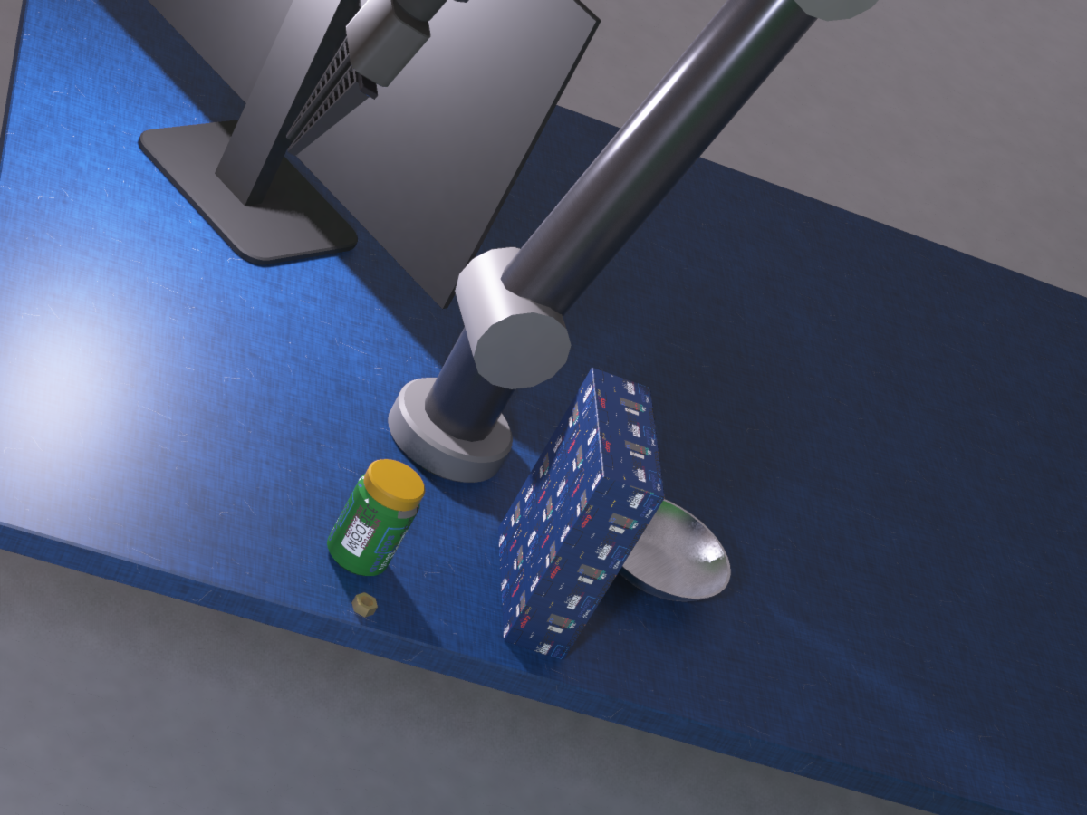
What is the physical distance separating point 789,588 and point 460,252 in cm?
48.5

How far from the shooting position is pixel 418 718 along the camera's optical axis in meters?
3.257

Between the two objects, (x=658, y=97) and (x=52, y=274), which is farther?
(x=52, y=274)

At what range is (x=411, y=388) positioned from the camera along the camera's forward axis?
2.613 m

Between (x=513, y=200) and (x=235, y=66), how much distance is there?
1.361ft

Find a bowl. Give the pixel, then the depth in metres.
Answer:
(678, 558), 2.646 metres

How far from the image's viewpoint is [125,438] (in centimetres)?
241.3

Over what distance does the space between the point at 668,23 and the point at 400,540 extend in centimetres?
290.8

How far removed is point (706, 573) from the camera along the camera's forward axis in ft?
8.623

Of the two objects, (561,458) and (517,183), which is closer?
(561,458)

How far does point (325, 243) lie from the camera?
9.171 ft

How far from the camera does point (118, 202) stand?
106.33 inches

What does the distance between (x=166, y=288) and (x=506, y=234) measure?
50.9 cm

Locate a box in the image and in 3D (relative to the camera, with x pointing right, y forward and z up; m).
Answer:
(579, 513), at (0.032, 2.344, -0.095)

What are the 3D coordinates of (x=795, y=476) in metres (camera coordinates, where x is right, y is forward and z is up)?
(0.276, 2.871, -0.076)

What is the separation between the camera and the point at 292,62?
2699 millimetres

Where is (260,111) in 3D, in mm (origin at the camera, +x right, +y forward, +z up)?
(-296, 2742, 309)

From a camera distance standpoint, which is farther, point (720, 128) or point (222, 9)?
point (222, 9)

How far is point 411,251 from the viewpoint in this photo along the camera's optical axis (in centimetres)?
266.8
